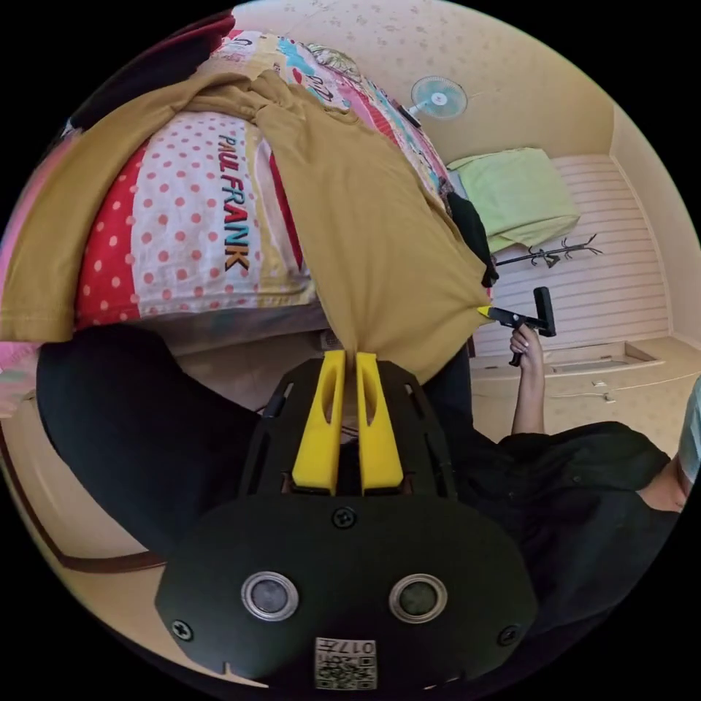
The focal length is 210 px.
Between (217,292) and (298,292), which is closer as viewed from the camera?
(217,292)

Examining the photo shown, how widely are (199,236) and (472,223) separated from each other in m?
0.92

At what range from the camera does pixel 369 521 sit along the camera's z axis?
0.148 ft

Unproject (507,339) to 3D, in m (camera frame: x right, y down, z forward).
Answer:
(1.886, -0.224, 2.116)

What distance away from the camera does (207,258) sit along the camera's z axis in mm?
133

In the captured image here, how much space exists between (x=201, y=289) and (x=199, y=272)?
15 millimetres

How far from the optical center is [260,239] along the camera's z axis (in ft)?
0.53

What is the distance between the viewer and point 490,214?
1.41 meters

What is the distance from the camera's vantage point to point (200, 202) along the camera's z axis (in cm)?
11.1

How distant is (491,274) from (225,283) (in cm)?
97.0

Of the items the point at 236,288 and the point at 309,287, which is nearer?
the point at 236,288

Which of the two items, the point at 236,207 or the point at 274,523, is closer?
the point at 274,523

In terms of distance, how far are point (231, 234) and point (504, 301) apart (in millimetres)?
2669

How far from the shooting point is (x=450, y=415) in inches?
14.61

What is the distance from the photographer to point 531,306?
5.796ft

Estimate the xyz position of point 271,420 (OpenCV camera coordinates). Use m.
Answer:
(-0.034, 0.026, 0.079)

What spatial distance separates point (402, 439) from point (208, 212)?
211 millimetres

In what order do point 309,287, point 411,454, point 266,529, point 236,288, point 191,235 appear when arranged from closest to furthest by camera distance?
1. point 266,529
2. point 411,454
3. point 191,235
4. point 236,288
5. point 309,287

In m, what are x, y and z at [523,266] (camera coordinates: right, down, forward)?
(1.849, -1.005, 1.667)

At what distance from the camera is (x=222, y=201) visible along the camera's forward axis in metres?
0.12

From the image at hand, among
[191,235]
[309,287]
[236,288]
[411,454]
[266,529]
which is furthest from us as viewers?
[309,287]

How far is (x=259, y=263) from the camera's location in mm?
168

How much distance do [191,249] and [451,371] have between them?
1.578ft
